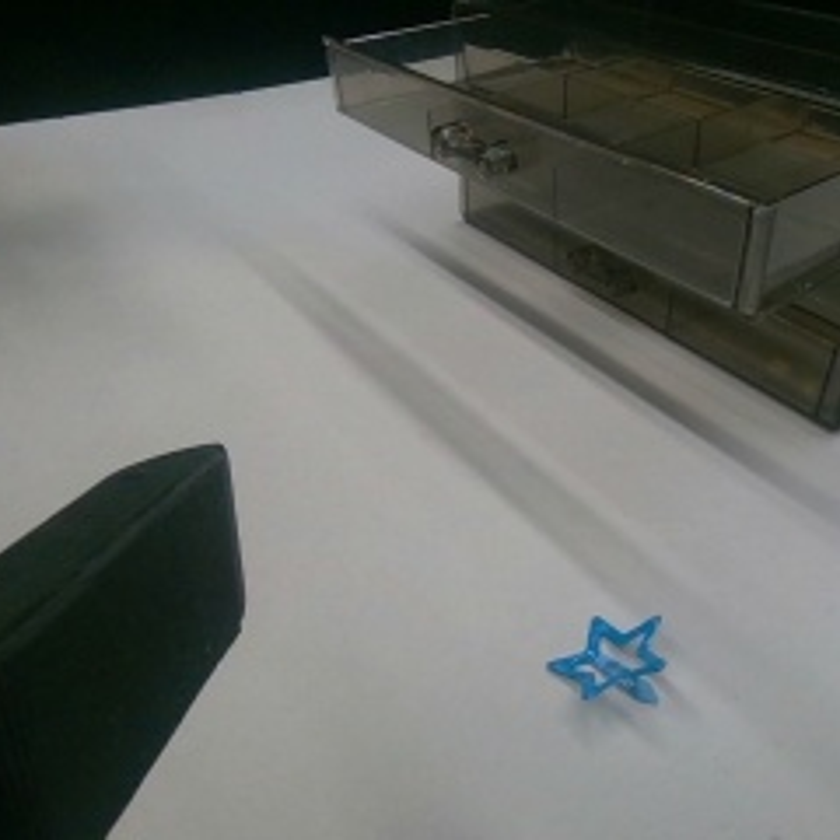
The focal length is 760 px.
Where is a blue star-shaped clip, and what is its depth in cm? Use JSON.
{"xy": [600, 673], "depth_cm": 19.0}
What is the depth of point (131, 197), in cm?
42.8
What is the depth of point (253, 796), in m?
0.166
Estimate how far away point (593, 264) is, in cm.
33.6
